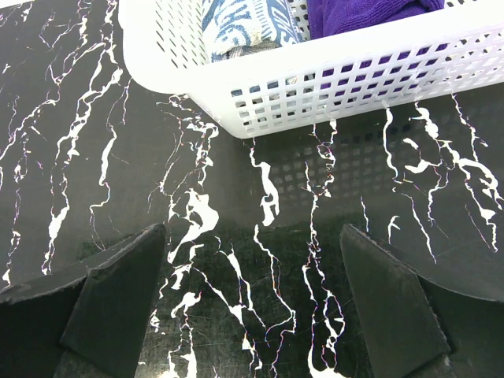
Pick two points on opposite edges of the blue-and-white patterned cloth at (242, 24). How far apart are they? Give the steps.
True size: about 6.5 cm
Edge pixels: (203, 32), (292, 15)
Size in the image = sqrt((292 - 203)^2 + (32 - 15)^2) = 91 px
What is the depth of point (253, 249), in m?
0.213
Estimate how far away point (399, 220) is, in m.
0.203
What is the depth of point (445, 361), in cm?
7.0
